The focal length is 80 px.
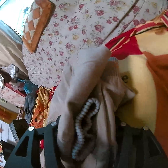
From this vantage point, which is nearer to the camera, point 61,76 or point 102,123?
point 102,123

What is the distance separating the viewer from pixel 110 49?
22.3 centimetres

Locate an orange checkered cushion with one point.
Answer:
(35, 26)

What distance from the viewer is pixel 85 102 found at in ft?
0.28

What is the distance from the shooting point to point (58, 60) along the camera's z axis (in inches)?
15.61

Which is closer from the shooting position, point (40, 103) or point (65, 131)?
point (65, 131)

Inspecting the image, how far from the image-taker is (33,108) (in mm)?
609

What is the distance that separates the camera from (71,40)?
295 mm

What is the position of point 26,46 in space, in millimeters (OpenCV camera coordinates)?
(-457, -302, 448)

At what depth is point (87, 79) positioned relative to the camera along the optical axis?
0.09 m

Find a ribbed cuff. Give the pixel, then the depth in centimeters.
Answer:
[84,116], 8.2 centimeters

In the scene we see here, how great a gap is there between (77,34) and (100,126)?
31.1cm

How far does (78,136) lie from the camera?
0.224 ft

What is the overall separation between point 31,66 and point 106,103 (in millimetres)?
793

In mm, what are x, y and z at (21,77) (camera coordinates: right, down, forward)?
(-1037, -127, 997)

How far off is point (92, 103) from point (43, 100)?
665 millimetres

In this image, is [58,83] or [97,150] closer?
[97,150]

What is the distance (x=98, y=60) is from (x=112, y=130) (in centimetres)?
8.3

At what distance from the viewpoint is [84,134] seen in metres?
0.07
